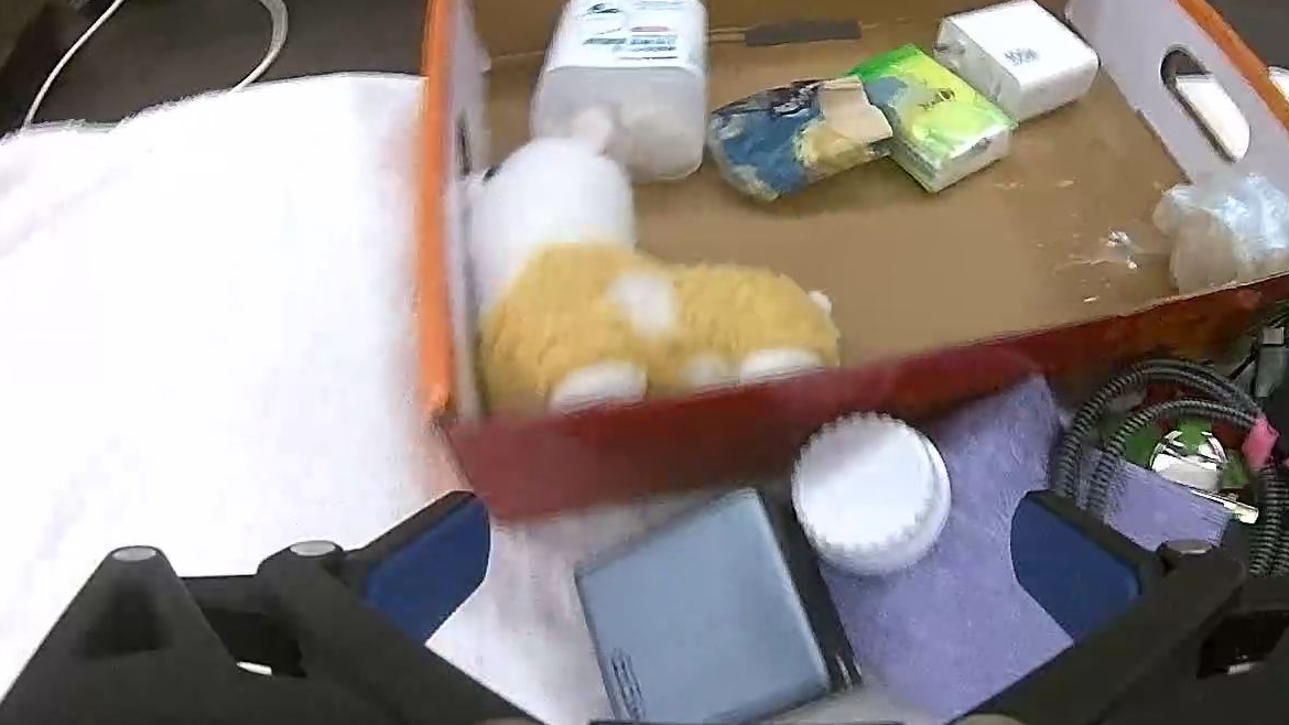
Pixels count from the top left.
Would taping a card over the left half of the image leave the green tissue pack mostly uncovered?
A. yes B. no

A.

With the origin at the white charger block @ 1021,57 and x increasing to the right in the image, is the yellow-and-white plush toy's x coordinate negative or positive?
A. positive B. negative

B.

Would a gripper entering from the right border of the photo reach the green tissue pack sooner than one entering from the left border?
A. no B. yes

B.

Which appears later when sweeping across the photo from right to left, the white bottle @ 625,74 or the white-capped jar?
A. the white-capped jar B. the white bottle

B.

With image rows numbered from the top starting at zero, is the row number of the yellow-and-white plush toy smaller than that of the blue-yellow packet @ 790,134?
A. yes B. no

B.

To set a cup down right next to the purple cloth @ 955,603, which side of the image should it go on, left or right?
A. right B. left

A.

